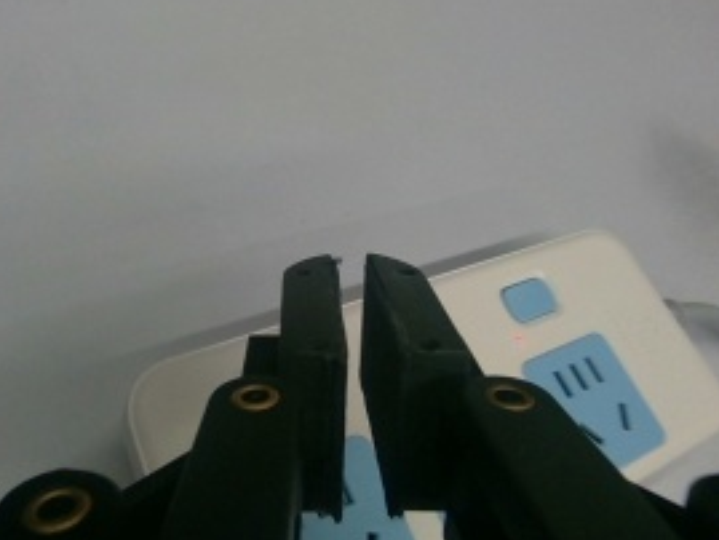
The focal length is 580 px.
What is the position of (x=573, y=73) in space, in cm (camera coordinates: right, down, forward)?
(10.4, -9.7, 29.8)

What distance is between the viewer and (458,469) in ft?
0.245

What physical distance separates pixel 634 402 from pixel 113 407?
145 millimetres

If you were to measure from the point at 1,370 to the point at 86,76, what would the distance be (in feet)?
0.349

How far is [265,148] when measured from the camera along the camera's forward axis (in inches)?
8.08

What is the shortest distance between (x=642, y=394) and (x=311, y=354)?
133 millimetres

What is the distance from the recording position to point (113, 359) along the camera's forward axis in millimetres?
152

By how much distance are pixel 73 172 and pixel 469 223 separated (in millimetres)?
141

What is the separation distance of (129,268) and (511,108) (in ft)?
0.601

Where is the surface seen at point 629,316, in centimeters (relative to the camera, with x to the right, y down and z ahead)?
(8.3, 1.4, 19.0)

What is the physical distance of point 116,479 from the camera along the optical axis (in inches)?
5.48

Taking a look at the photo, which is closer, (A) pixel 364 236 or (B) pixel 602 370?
(B) pixel 602 370

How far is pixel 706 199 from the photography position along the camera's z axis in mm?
287

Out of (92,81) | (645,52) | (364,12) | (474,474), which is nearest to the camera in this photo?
(474,474)

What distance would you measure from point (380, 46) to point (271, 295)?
0.441 feet

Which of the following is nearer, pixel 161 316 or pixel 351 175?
pixel 161 316

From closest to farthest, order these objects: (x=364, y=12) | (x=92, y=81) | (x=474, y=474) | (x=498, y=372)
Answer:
(x=474, y=474) → (x=498, y=372) → (x=92, y=81) → (x=364, y=12)

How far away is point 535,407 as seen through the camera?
7.2 centimetres

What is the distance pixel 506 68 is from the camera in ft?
0.919

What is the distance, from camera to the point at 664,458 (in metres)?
0.167

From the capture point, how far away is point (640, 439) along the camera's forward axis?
167 mm

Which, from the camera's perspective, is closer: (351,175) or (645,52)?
(351,175)

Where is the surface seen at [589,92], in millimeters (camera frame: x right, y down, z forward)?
(111, -87, 295)
